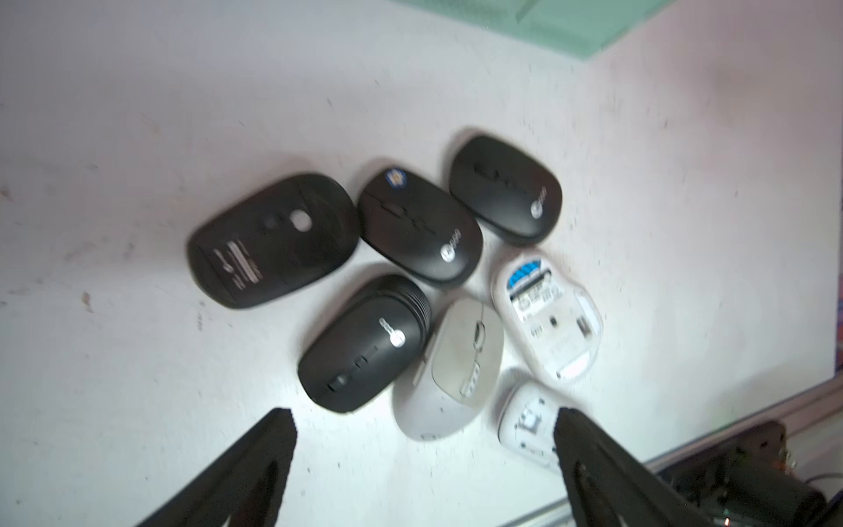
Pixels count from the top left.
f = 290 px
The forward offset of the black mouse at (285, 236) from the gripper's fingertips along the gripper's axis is 9.3 centimetres.
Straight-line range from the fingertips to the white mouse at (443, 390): 10.7 centimetres.
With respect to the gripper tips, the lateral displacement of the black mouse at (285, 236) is 7.9 centimetres to the left.
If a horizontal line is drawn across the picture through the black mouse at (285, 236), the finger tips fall below it.
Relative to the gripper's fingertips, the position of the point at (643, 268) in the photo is higher.
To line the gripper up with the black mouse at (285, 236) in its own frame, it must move 2.3 centimetres up.
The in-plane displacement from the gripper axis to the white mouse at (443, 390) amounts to 1.3 centimetres to the right and 7.4 centimetres down.
